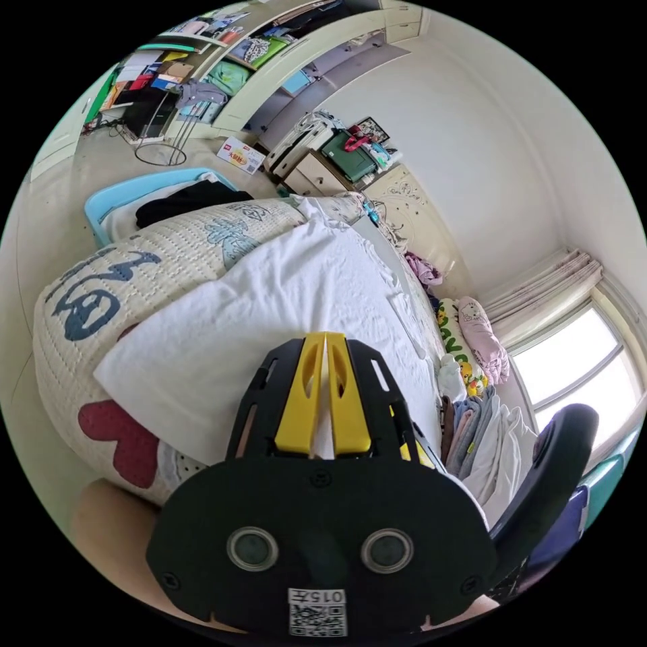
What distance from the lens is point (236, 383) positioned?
11.2 centimetres

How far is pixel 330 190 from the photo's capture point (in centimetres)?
134.5

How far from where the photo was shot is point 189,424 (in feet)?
0.256

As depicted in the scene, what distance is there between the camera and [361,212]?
115.0 cm

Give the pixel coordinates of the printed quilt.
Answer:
(115, 296)

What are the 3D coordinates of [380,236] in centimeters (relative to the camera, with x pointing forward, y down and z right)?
(113.9, -61.4, 36.3)

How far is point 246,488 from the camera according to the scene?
4.1 cm

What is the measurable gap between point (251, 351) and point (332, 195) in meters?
1.685

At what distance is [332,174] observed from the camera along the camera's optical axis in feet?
4.159

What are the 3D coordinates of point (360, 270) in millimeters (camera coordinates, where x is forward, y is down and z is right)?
(414, -132, 79)

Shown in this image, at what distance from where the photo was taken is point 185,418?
7.8 centimetres

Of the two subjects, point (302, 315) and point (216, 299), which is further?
point (302, 315)

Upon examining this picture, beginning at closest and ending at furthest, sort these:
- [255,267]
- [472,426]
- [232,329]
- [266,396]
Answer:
[266,396] < [232,329] < [255,267] < [472,426]

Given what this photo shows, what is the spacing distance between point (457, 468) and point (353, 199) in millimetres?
1539

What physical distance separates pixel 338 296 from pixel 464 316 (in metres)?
1.675

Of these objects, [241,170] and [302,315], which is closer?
[302,315]

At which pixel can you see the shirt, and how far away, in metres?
(290, 296), 0.193 metres

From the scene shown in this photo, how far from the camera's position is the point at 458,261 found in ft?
6.232

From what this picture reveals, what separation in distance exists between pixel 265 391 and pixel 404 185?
224.5cm
